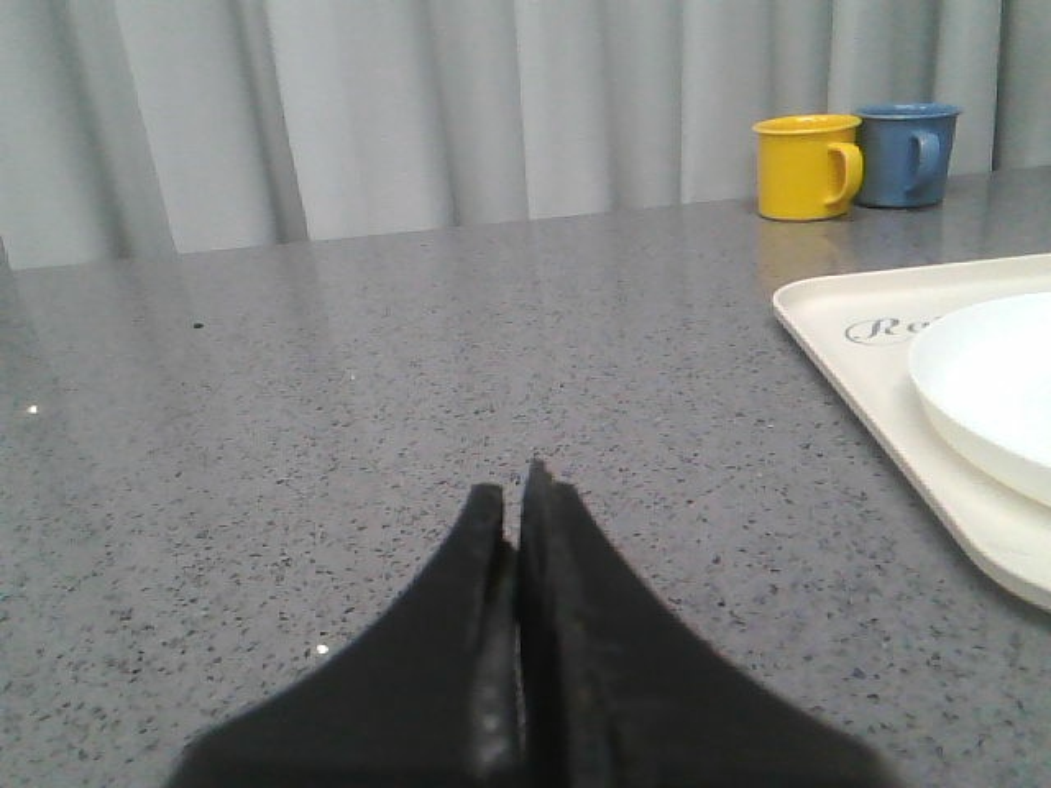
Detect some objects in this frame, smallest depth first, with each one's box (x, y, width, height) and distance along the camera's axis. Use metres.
1. white plate: [908, 292, 143, 214]; 0.332 m
2. beige tray: [773, 254, 278, 357]; 0.401 m
3. yellow mug: [752, 115, 110, 107]; 0.591 m
4. blue mug: [856, 103, 105, 105]; 0.591 m

